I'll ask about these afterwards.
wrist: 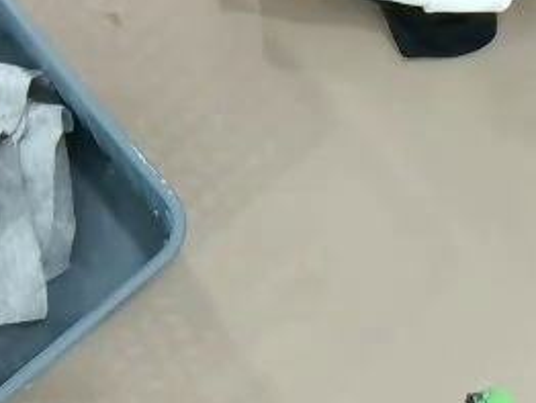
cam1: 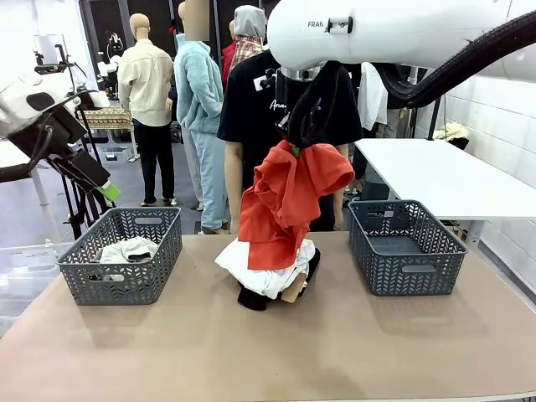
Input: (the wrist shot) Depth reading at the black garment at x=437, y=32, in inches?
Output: 19.4 inches from the camera.
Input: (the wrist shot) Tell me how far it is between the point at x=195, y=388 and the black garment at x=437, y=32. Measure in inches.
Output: Roughly 11.4 inches.
